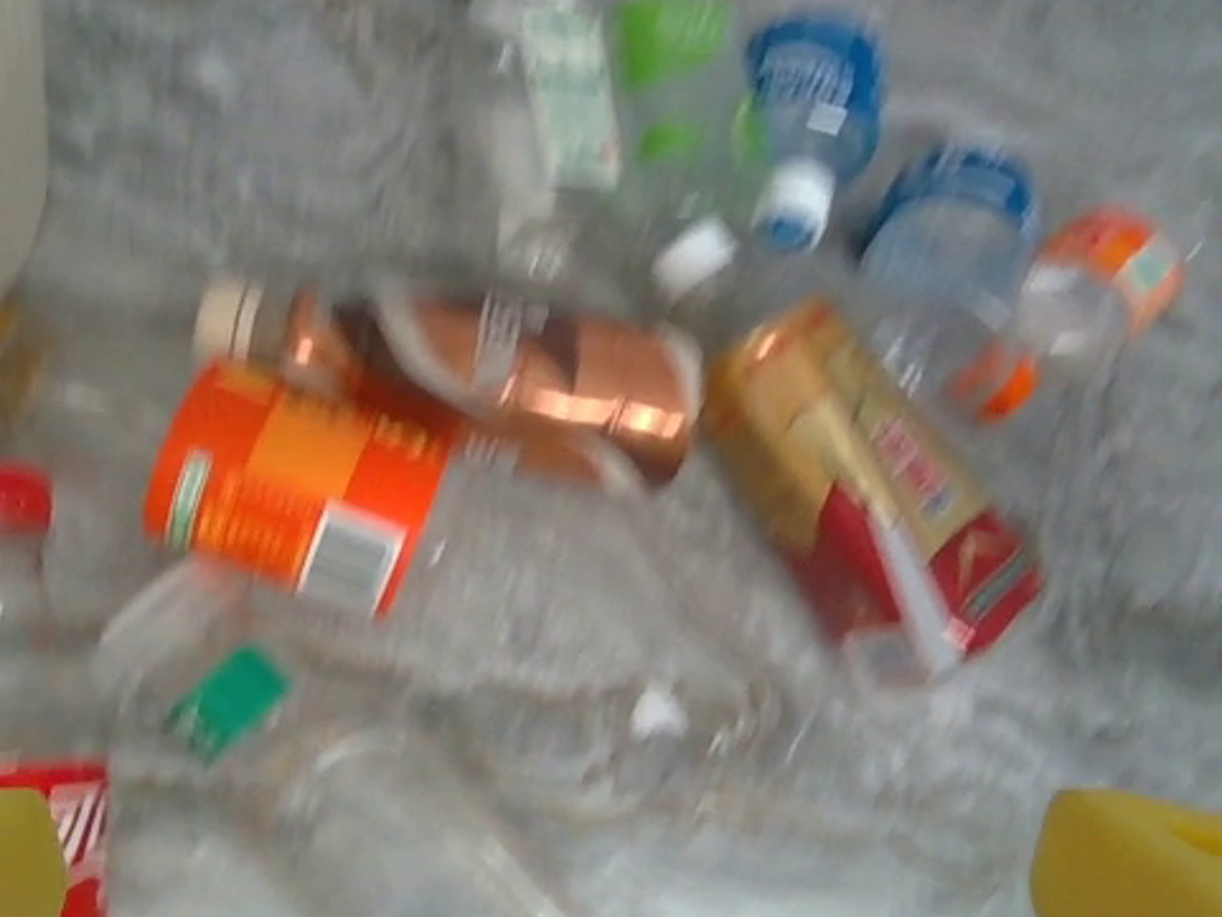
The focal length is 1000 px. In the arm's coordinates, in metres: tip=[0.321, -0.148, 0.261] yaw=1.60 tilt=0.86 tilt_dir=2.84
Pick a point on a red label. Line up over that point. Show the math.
Red label: pixel (74, 786)
Going straight down, the gripper lands at: (273, 845)
Error right in the image: about -0.056 m
Error up in the image: about 0.014 m
Image right, in the arm's axes = (cos(yaw), sin(yaw)) = (cos(1.60), sin(1.60)) = (-0.029, 1.000)
Image up, in the arm's axes = (-sin(yaw), cos(yaw)) = (-1.000, -0.029)
Move = error right * image right + error up * image up = -0.056 * (-0.029, 1.000) + 0.014 * (-1.000, -0.029) = (-0.012, -0.056) m
Target = tip + move = (0.321, -0.148) + (-0.012, -0.056) = (0.309, -0.204) m
Length of the move = sqrt((-0.012)^2 + (-0.056)^2) = 0.057 m
Lined up to begin with (within 0.02 m)? 0.057 >= 0.02, so no
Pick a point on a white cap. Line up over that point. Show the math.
White cap: pixel (791, 214)
Going straight down, the gripper lands at: (273, 845)
Error right in the image: about 0.175 m
Error up in the image: about 0.233 m
Image right, in the arm's axes = (cos(yaw), sin(yaw)) = (cos(1.60), sin(1.60)) = (-0.029, 1.000)
Image up, in the arm's axes = (-sin(yaw), cos(yaw)) = (-1.000, -0.029)
Move = error right * image right + error up * image up = 0.175 * (-0.029, 1.000) + 0.233 * (-1.000, -0.029) = (-0.238, 0.168) m
Target = tip + move = (0.321, -0.148) + (-0.238, 0.168) = (0.083, 0.020) m
Length of the move = sqrt((-0.238)^2 + 0.168^2) = 0.291 m
Lined up to begin with (within 0.02 m)? 0.291 >= 0.02, so no
